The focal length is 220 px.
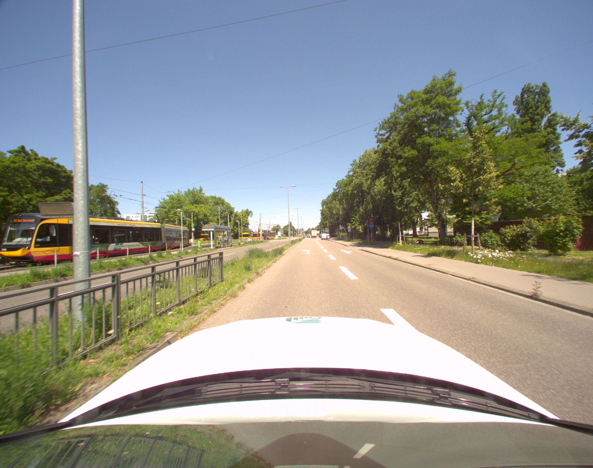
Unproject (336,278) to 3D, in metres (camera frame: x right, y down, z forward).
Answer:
(1.24, 1.55, 7.59)

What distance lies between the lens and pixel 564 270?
6958 mm

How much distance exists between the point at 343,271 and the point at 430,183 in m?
18.9

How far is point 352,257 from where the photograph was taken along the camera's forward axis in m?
14.3

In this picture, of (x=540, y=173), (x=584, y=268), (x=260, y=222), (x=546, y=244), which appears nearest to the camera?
(x=584, y=268)

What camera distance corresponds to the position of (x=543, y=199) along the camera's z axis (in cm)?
2295

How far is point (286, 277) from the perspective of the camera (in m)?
7.91

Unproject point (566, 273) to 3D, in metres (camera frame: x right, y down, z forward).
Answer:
(8.06, 1.23, 6.74)

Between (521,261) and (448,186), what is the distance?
4878 mm

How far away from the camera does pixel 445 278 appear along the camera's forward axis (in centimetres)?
738

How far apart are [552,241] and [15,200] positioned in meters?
51.8

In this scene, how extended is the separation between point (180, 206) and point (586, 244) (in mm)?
88143

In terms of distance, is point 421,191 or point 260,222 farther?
point 260,222

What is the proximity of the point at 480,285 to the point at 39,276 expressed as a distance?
51.8 feet

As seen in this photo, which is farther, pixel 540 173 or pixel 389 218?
pixel 389 218

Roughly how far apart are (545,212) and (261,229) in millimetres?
50132

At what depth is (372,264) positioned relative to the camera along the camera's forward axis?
11147mm

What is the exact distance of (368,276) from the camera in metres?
7.93

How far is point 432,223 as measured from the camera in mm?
49926

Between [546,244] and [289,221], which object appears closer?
[546,244]

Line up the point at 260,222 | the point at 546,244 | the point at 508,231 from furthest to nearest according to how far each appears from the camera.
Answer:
the point at 260,222, the point at 508,231, the point at 546,244

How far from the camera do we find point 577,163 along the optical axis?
14.3 metres

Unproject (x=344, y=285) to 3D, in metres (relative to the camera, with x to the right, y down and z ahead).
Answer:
(1.28, 1.52, 6.48)
